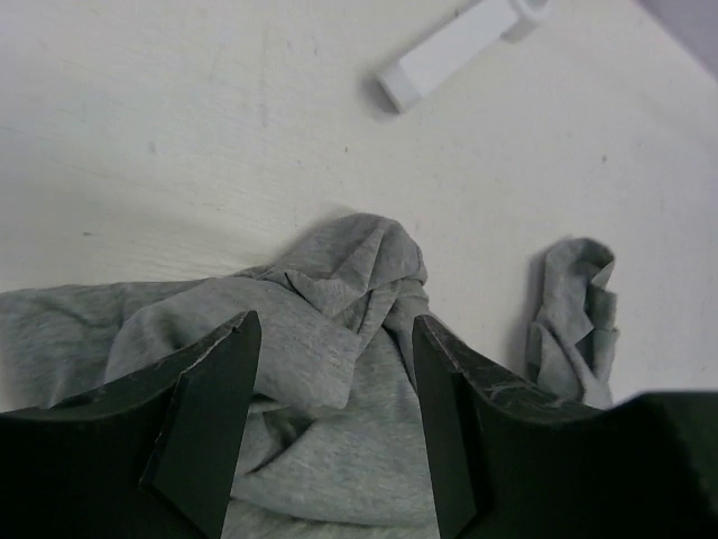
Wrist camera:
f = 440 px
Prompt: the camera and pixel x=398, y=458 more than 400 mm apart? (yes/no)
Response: no

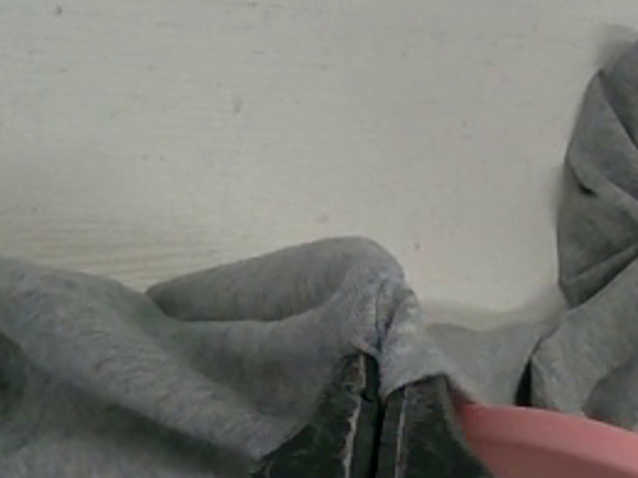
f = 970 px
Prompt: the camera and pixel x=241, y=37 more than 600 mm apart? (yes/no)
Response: no

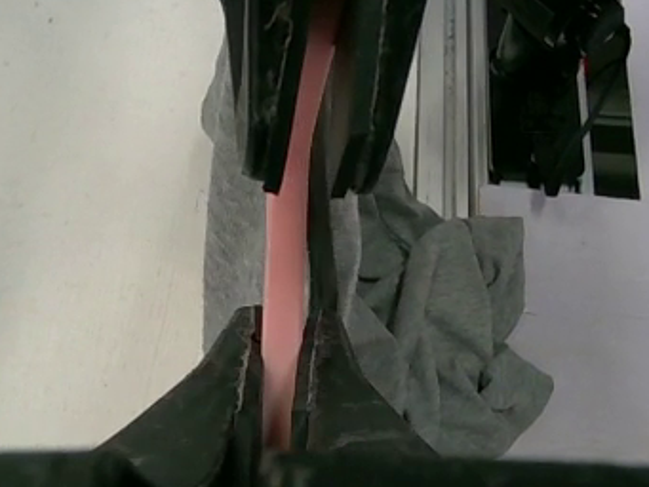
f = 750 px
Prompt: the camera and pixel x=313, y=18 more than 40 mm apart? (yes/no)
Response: yes

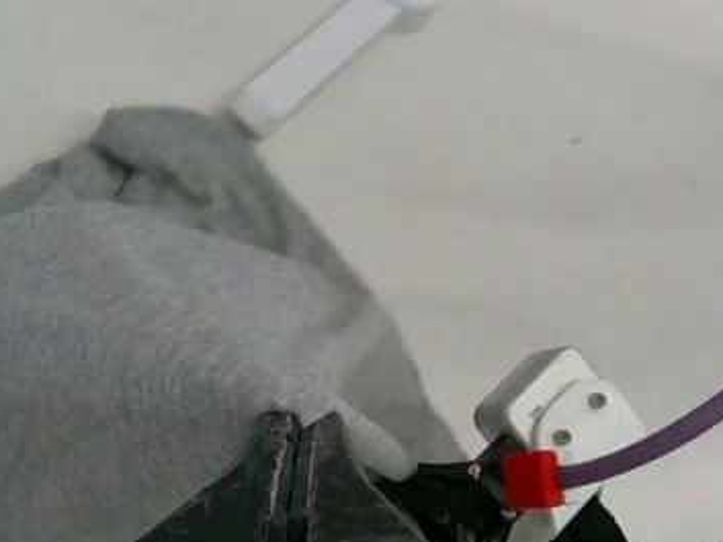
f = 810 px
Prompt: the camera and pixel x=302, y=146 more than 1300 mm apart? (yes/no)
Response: no

